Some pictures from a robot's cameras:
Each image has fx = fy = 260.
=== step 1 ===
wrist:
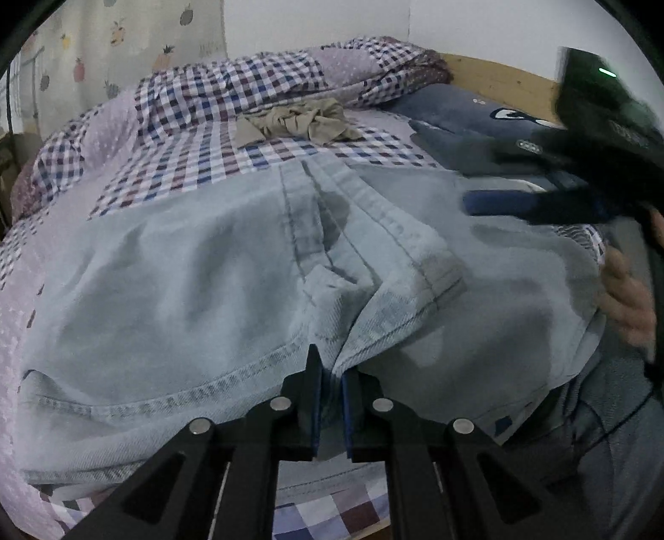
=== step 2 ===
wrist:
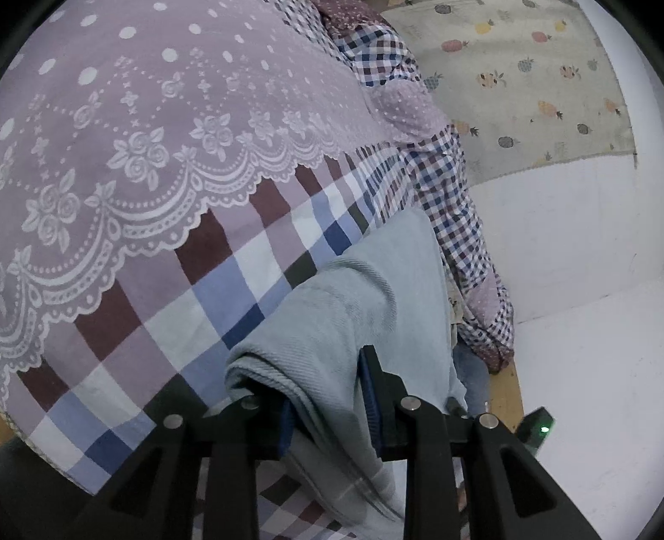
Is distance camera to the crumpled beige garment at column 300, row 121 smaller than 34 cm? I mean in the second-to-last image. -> No
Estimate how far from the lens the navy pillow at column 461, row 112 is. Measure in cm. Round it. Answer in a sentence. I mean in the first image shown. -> Relative to the camera, the navy pillow at column 461, row 112 sits at a depth of 74 cm.
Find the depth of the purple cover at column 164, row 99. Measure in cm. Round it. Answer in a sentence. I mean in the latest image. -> The distance between the lens and the purple cover at column 164, row 99 is 8 cm.
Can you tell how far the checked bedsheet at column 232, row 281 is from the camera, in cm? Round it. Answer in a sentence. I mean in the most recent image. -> The picture puts the checked bedsheet at column 232, row 281 at a depth of 10 cm.
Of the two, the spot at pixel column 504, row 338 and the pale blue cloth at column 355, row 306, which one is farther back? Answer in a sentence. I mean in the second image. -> Of the pair the spot at pixel column 504, row 338 and the pale blue cloth at column 355, row 306, the one farther out is the spot at pixel column 504, row 338.
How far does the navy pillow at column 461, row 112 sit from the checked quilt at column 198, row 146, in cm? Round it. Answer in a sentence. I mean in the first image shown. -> The Euclidean distance from the checked quilt at column 198, row 146 to the navy pillow at column 461, row 112 measures 86 cm.
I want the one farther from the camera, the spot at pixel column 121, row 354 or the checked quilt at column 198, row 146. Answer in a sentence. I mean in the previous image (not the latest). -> When the spot at pixel column 121, row 354 and the checked quilt at column 198, row 146 are compared by camera distance, the farther is the checked quilt at column 198, row 146.
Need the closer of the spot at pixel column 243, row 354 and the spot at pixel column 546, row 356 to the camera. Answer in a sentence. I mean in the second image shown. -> Of the spot at pixel column 243, row 354 and the spot at pixel column 546, row 356, the camera is closer to the spot at pixel column 243, row 354.
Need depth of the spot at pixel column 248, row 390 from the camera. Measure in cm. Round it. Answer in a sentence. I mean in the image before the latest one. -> The spot at pixel column 248, row 390 has a depth from the camera of 12 cm.
